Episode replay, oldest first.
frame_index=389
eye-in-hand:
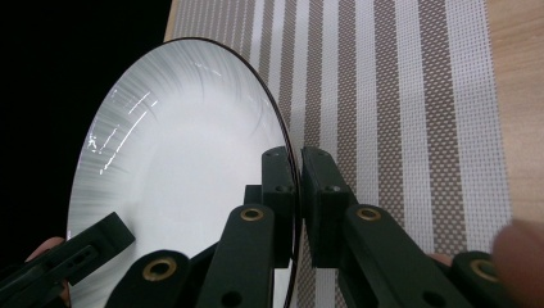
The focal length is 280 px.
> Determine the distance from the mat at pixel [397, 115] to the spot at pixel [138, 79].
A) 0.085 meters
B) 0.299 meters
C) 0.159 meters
C
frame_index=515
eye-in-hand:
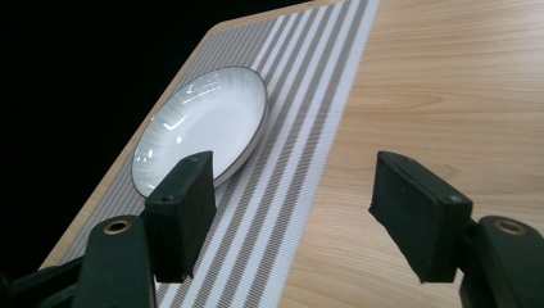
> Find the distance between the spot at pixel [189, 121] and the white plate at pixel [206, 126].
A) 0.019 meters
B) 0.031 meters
B
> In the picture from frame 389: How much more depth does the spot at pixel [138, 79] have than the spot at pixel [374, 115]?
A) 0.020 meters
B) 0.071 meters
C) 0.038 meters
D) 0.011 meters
C
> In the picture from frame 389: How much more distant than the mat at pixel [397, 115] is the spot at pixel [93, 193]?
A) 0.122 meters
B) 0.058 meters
B
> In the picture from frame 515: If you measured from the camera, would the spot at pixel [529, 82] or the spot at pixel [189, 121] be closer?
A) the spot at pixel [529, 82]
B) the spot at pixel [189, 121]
A
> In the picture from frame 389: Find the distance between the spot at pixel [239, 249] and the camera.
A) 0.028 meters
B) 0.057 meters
B
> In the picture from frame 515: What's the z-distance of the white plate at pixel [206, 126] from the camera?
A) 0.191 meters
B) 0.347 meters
B
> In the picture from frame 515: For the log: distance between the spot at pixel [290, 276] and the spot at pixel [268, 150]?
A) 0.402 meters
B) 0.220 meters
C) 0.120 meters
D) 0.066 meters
C
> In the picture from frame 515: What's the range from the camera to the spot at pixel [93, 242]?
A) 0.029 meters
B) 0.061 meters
B
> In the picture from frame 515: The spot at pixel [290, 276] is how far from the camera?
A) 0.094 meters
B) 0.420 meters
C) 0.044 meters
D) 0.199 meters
D
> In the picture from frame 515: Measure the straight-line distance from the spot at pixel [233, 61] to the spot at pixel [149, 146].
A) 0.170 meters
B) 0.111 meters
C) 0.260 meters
A
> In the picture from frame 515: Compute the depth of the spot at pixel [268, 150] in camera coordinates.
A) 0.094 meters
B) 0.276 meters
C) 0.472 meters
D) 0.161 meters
B
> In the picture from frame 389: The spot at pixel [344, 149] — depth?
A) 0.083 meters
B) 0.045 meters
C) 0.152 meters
C
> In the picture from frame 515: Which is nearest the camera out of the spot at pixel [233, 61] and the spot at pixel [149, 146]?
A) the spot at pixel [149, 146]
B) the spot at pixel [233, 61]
A
